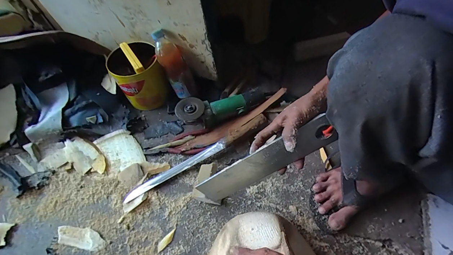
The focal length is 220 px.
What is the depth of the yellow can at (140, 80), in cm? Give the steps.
Edges: (125, 42), (150, 110)
Physical size ≈ 23.0 cm
Apparent size = √((150 - 125)² + (110 - 42)²) = 72 px
Depth = focal length · physical size / apparent size = 220 · 23.0 / 72 = 70.3 cm
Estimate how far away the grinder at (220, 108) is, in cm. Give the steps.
Edges: (174, 111), (264, 100)
Physical size ≈ 27.2 cm
Apparent size = √((264 - 174)² + (111 - 100)²) = 91 px
Depth = focal length · physical size / apparent size = 220 · 27.2 / 91 = 65.8 cm
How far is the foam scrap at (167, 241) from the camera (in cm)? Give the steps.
Edges: (157, 247), (176, 228)
Physical size ≈ 6.3 cm
Apparent size = √((176 - 157)² + (247 - 228)²) = 27 px
Depth = focal length · physical size / apparent size = 220 · 6.3 / 27 = 51.3 cm
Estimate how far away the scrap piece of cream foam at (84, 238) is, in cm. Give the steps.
Edges: (57, 231), (105, 243)
Physical size ≈ 11.9 cm
Apparent size = √((105 - 57)² + (243 - 231)²) = 49 px
Depth = focal length · physical size / apparent size = 220 · 11.9 / 49 = 53.4 cm
